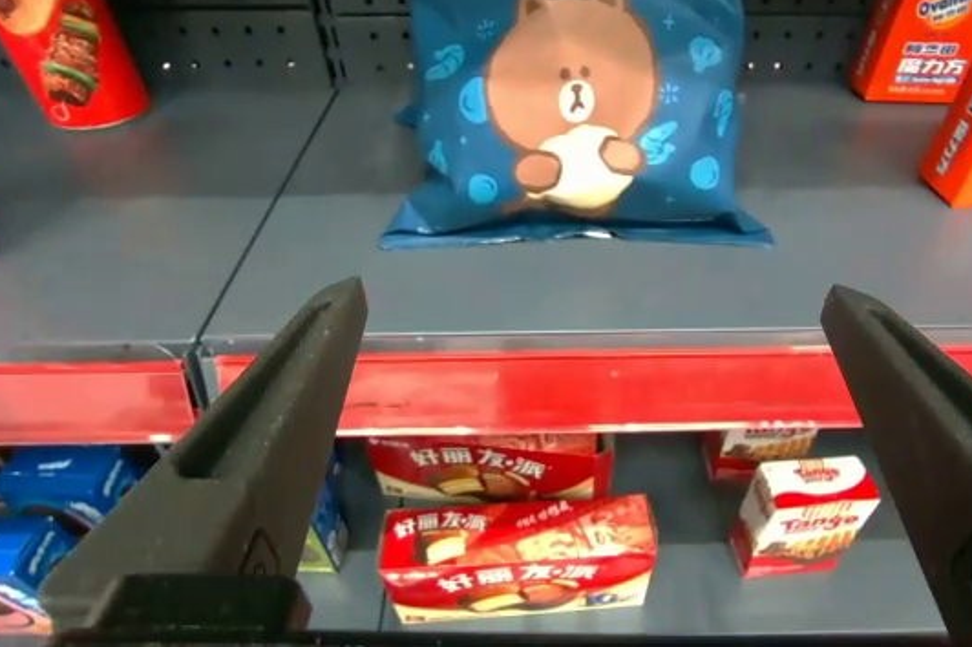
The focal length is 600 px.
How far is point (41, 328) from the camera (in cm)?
28.3
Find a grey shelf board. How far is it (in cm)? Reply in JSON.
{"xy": [123, 209], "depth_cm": 35.5}
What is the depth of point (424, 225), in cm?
33.0
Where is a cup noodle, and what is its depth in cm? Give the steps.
Position in the image: (536, 556)
Endpoints: (380, 568), (655, 549)
Apparent span = √((655 − 380)² + (568 − 549)²) = 276 px
True span ≈ 24.0 cm
Depth = focal length × true span ÷ apparent span = 600 × 24.0 ÷ 276 = 52.2 cm
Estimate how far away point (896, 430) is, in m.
0.100
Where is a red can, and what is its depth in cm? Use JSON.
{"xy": [53, 24], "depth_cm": 38.9}
